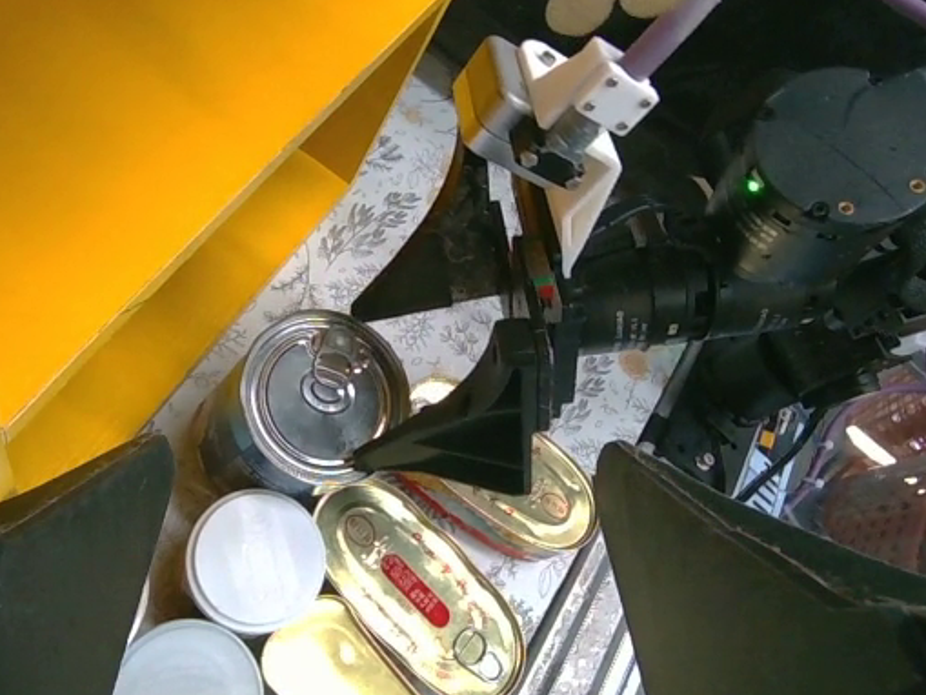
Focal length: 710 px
To move the steel can near (317,390) off the picture by the shortest route, should it be slid right or left? Answer: Left.
With a gradient filter shading the lower part of the frame, which of the steel can near (317,390) or the white-lidded can near (255,553) receives heavier shading? Answer: The white-lidded can.
If you convert top-origin pixel y to y-up coordinates using y' = height - y, which has the larger y', the white-lidded can near (255,553) or the steel can near (317,390)? Answer: The steel can.
Would the steel can near (317,390) get closer to the centre if the camera's view shifted right? Answer: No.
